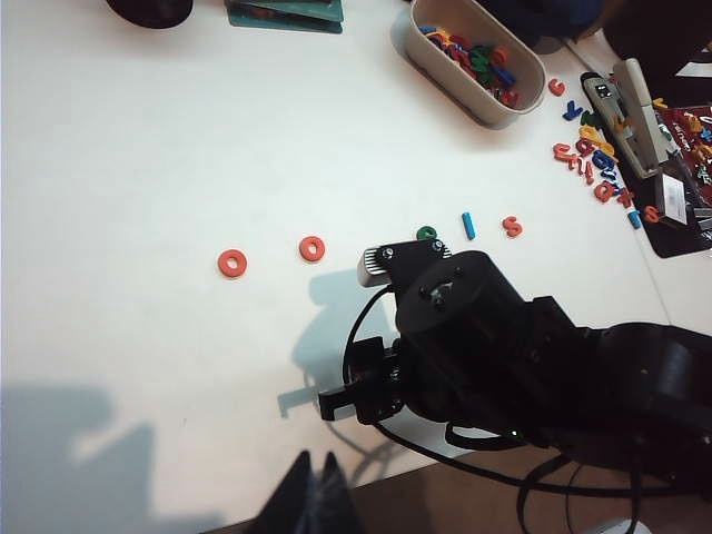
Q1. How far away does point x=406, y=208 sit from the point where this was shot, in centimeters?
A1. ~54.2 cm

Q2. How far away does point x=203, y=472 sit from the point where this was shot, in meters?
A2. ~0.388 m

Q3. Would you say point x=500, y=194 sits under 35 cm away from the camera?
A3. No

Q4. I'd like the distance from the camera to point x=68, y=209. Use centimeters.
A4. ~41.9 cm

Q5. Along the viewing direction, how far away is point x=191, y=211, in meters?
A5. ~0.456 m

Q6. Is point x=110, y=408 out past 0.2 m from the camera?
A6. Yes

